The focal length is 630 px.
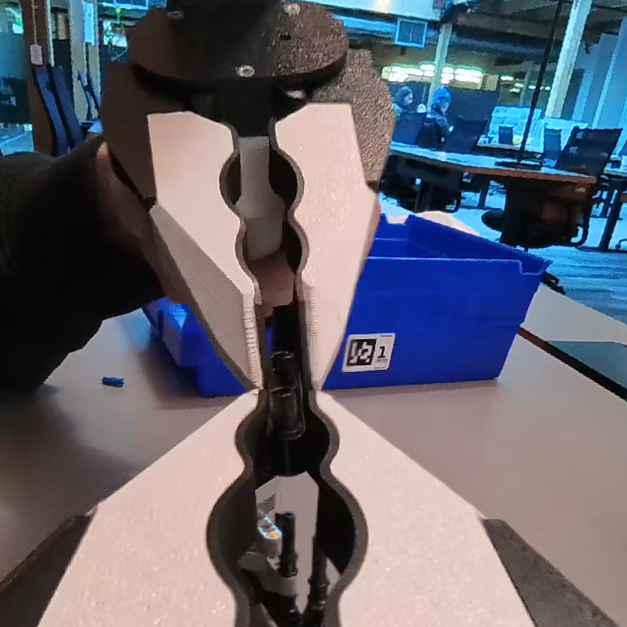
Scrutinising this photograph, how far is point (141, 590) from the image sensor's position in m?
0.075

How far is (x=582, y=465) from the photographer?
410 millimetres

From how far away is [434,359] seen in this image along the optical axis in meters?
0.511

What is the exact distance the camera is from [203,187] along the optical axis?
0.189m

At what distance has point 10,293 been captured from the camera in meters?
0.339

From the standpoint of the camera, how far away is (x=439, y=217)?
86.6cm

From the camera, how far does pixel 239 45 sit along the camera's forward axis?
231 millimetres

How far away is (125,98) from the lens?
215 millimetres

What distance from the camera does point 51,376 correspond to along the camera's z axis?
17.58 inches
